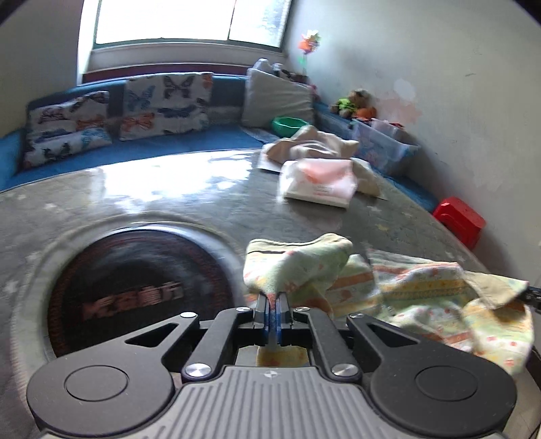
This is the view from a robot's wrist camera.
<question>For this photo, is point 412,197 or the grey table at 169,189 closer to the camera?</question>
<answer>the grey table at 169,189</answer>
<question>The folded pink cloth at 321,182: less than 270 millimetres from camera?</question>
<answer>nope</answer>
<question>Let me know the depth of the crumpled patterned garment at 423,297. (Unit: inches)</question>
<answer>11.6 inches</answer>
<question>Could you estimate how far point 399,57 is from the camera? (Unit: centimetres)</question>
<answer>133.3 centimetres</answer>
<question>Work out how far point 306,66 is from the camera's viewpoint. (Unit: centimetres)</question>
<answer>214.6 centimetres</answer>
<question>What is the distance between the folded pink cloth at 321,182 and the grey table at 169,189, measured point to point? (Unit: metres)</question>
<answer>0.260 metres</answer>
